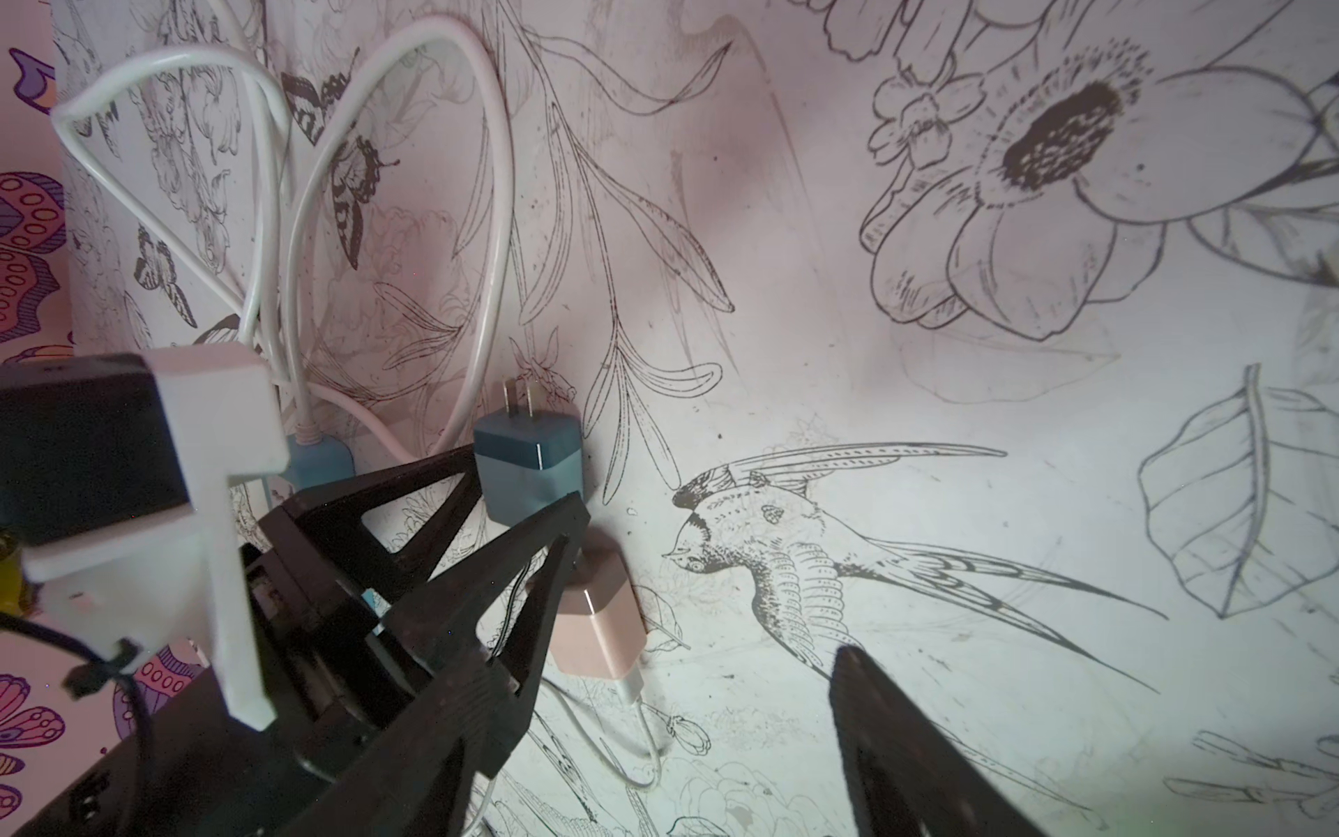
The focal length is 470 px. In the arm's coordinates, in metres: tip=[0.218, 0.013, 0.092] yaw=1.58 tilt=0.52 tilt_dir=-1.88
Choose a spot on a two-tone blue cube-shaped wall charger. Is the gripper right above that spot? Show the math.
Two-tone blue cube-shaped wall charger: at (527, 464)
Where the gripper would land: (778, 494)
Error right in the picture ≈ -0.093 m
Error up in the picture ≈ 0.002 m
Picture right, in the arm's axes = (cos(yaw), sin(yaw)) = (cos(1.58), sin(1.58)) = (-0.009, 1.000)
Picture up, in the arm's axes = (-sin(yaw), cos(yaw)) = (-1.000, -0.009)
Move = error right × picture right + error up × picture up = -0.093 × (-0.009, 1.000) + 0.002 × (-1.000, -0.009) = (-0.001, -0.093) m
New position = tip + move = (0.218, 0.013) + (-0.001, -0.093) = (0.217, -0.080) m
Length of the move = √((-0.001)² + (-0.093)²) = 0.093 m
Lined up (within 0.02 m)? 0.093 ≥ 0.02, so no
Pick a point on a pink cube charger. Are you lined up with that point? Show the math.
Pink cube charger: at (593, 623)
Where the gripper would land: (778, 494)
Error right in the picture ≈ -0.066 m
Error up in the picture ≈ -0.060 m
Picture right, in the arm's axes = (cos(yaw), sin(yaw)) = (cos(1.58), sin(1.58)) = (-0.009, 1.000)
Picture up, in the arm's axes = (-sin(yaw), cos(yaw)) = (-1.000, -0.009)
Move = error right × picture right + error up × picture up = -0.066 × (-0.009, 1.000) + (-0.060) × (-1.000, -0.009) = (0.061, -0.065) m
New position = tip + move = (0.218, 0.013) + (0.061, -0.065) = (0.279, -0.052) m
Length of the move = √(0.061² + (-0.065)²) = 0.089 m
Lined up (within 0.02 m)? 0.089 ≥ 0.02, so no
